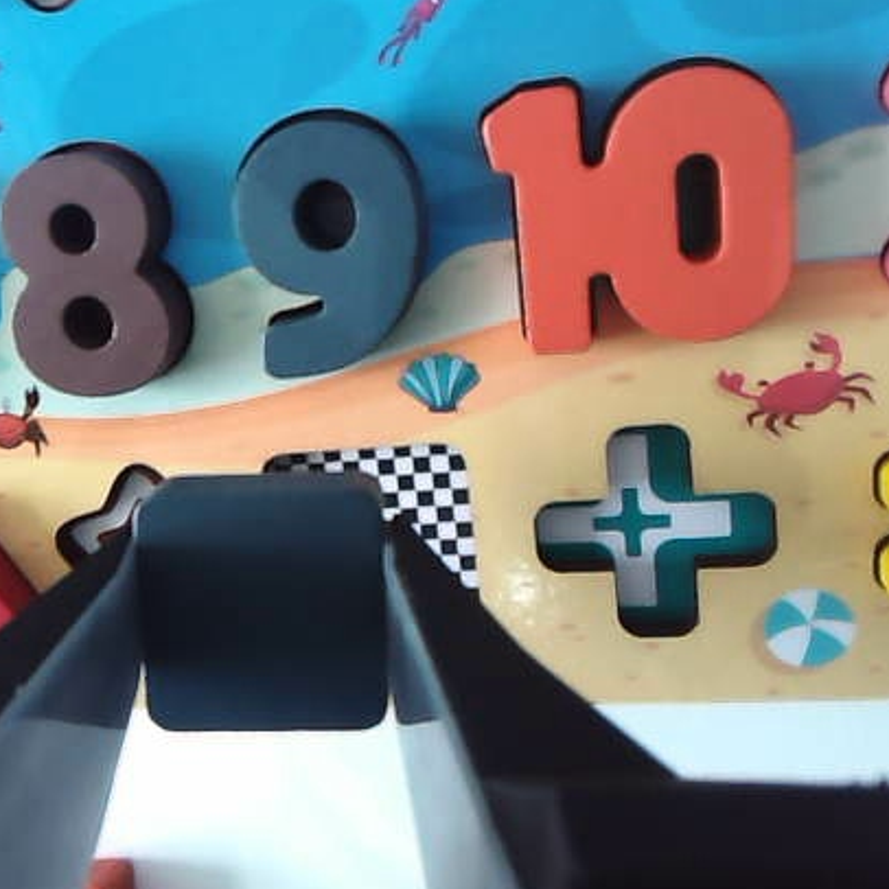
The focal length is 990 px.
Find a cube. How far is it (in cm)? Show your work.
Position in the image: (263, 598)
Edges: (259, 477), (264, 731)
Span in the image = sqrt((264 - 259)**2 + (731 - 477)**2) = 254 px
True span ~ 3.1 cm
Distance from the camera = focal length * true span / span in the image = 990 * 3.1 / 254 = 12.1 cm
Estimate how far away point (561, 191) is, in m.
0.14
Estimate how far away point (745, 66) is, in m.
0.14
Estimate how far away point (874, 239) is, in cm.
14.2
